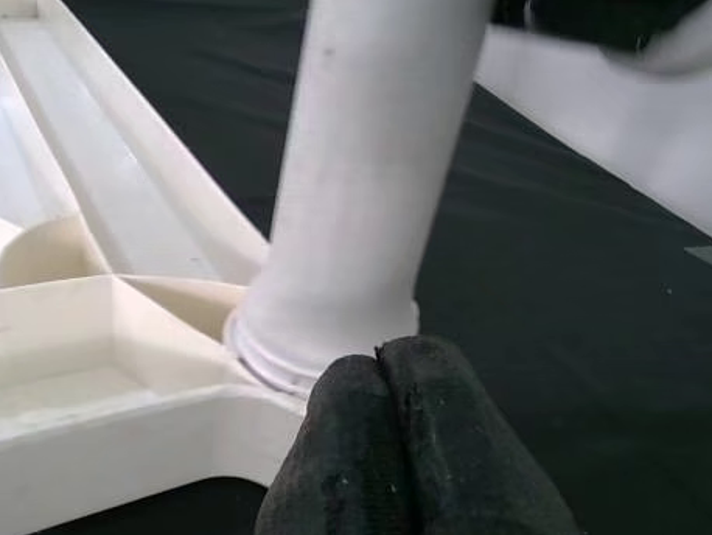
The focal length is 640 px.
**Need the camera-distance difference: the spot at [608, 136] minus the spot at [291, 296].
[A] 14.1 inches
[B] 3.7 inches
[C] 9.0 inches
[D] 5.7 inches**
[A] 14.1 inches

**Out of the socket collar at pixel [269, 363] and the spot at [459, 461], which one is the farther away?
[A] the socket collar at pixel [269, 363]
[B] the spot at [459, 461]**
[A] the socket collar at pixel [269, 363]

**what is distance of the spot at [19, 330] to the camera
[A] 2.9 inches
[B] 13.6 inches
[C] 6.3 inches
[D] 1.4 inches**
[C] 6.3 inches

**At what distance from the camera does the spot at [328, 227] appear?
[A] 5.5 inches
[B] 9.9 inches**
[A] 5.5 inches

**Depth reading at the spot at [372, 136]?
[A] 5.1 inches
[B] 10.6 inches**
[A] 5.1 inches

**Please tell me the depth of the spot at [291, 226] as seen from the camera.
[A] 5.8 inches
[B] 12.7 inches
[C] 2.6 inches
[D] 27.8 inches**
[A] 5.8 inches

